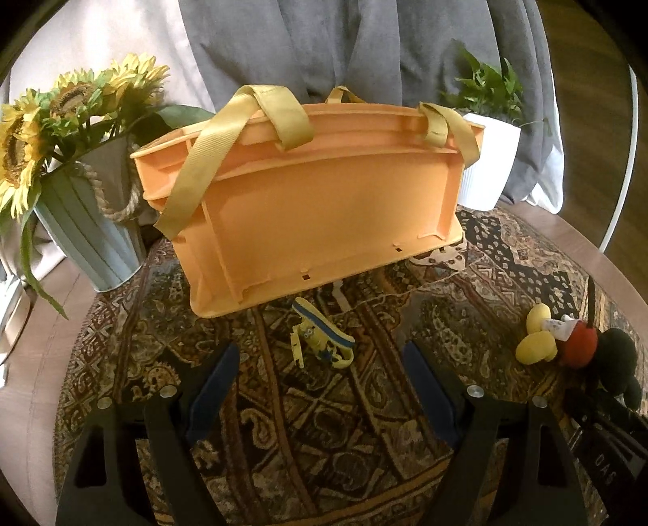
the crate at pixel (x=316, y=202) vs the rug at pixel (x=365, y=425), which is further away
The crate
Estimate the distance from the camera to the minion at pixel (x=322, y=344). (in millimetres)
154 mm
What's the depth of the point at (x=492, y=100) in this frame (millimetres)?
233 mm
